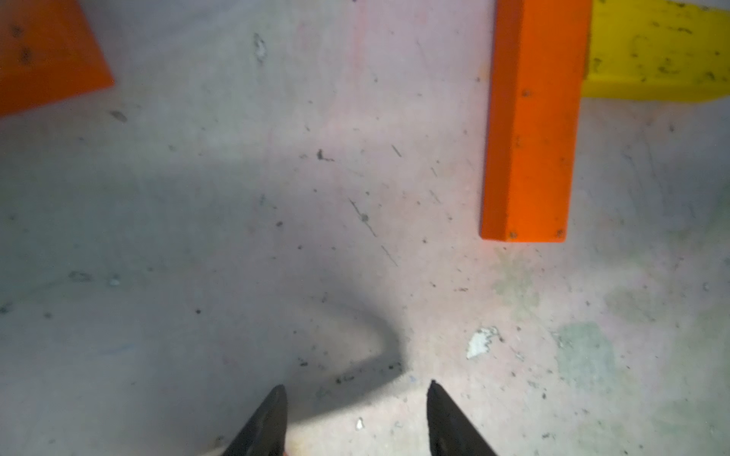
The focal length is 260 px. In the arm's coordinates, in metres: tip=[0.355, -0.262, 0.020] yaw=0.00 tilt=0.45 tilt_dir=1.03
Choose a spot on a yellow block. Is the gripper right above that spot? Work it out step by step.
Yellow block: at (660, 45)
Going straight down, the gripper lands at: (353, 380)
Gap right in the image ~ 0.118 m
Gap up in the image ~ 0.120 m
Image right, in the arm's axes = (cos(yaw), sin(yaw)) = (cos(0.00), sin(0.00)) = (1.000, 0.000)
Image up, in the arm's axes = (-sin(yaw), cos(yaw)) = (0.000, 1.000)
Move = gap right * image right + gap up * image up = 0.118 * (1.000, 0.000) + 0.120 * (0.000, 1.000) = (0.118, 0.120) m
New position = tip + move = (0.355, -0.262) + (0.118, 0.120) = (0.473, -0.142) m
Distance to move = sqrt(0.118**2 + 0.120**2) = 0.168 m
Lined up (within 0.02 m)? 0.168 >= 0.02, so no
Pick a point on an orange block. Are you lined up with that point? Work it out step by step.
Orange block: at (541, 29)
Going straight down, the gripper lands at: (353, 380)
Gap right in the image ~ 0.063 m
Gap up in the image ~ 0.119 m
Image right, in the arm's axes = (cos(yaw), sin(yaw)) = (cos(0.00), sin(0.00)) = (1.000, 0.000)
Image up, in the arm's axes = (-sin(yaw), cos(yaw)) = (0.000, 1.000)
Move = gap right * image right + gap up * image up = 0.063 * (1.000, 0.000) + 0.119 * (0.000, 1.000) = (0.063, 0.119) m
New position = tip + move = (0.355, -0.262) + (0.063, 0.119) = (0.418, -0.143) m
Distance to move = sqrt(0.063**2 + 0.119**2) = 0.135 m
Lined up (within 0.02 m)? 0.135 >= 0.02, so no
